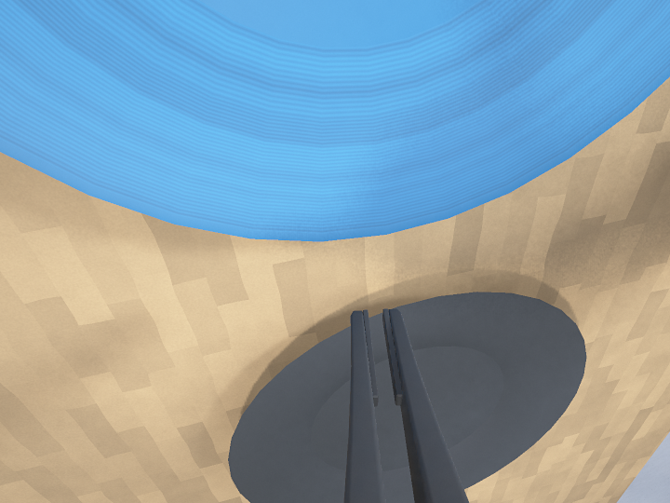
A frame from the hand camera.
Of the two, the plate near <469, 377> and the point at <328, 231>, the farther is the plate near <469, 377>.
In camera coordinates, the point at <113, 296> has a depth of 156mm.
The point at <30, 62> lies at roughly 95mm from the camera.
The z-distance from the camera to the point at <538, 67> is 128mm.
